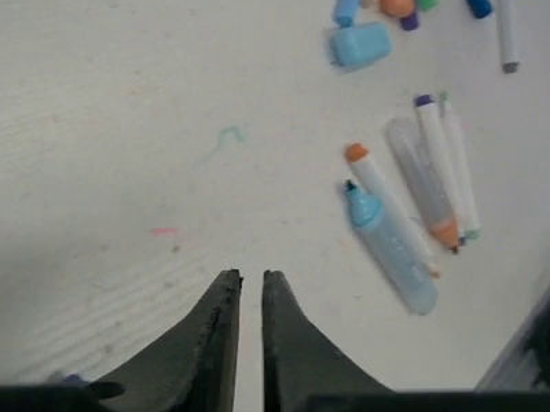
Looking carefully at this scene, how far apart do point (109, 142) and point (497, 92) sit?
0.37m

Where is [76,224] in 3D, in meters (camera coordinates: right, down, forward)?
(-0.078, 0.007, 0.212)

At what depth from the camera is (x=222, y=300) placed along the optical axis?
4.63 inches

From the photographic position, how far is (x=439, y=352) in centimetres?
36.1

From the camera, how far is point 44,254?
20.2cm

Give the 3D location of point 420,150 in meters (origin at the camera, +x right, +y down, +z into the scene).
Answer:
(0.096, -0.037, 0.352)

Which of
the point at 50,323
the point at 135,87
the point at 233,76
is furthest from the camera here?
the point at 233,76

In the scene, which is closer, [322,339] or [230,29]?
[322,339]

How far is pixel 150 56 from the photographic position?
0.796ft

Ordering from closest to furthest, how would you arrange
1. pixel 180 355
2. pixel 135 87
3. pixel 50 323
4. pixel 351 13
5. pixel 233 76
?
pixel 180 355 < pixel 50 323 < pixel 135 87 < pixel 233 76 < pixel 351 13

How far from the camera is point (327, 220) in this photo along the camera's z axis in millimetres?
306

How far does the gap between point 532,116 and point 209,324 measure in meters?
0.50

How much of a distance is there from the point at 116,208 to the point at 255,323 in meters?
0.14

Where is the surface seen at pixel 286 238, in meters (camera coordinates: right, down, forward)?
(0.006, 0.017, 0.283)

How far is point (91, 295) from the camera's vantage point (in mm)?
212

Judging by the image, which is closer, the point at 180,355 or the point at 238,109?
the point at 180,355

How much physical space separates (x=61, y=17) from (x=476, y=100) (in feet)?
1.12

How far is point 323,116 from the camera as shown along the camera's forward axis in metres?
0.31

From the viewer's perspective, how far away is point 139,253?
22.8 cm

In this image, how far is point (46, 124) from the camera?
20.8 cm

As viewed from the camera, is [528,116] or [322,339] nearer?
[322,339]

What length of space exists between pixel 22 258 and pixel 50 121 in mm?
54

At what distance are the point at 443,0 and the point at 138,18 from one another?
28.4cm
